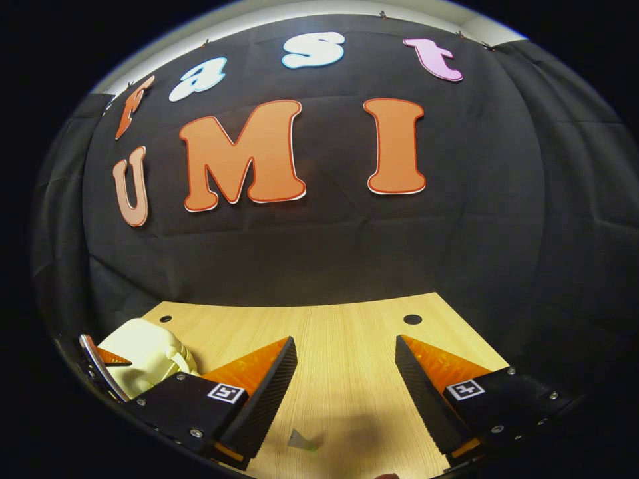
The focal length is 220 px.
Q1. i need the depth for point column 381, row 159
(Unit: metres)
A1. 0.497m, roughly.

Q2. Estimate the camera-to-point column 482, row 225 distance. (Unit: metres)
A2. It's 0.545m away.

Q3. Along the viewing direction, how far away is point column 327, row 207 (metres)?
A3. Looks like 0.546m.

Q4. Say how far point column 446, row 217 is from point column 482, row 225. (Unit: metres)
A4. The distance is about 0.155m.

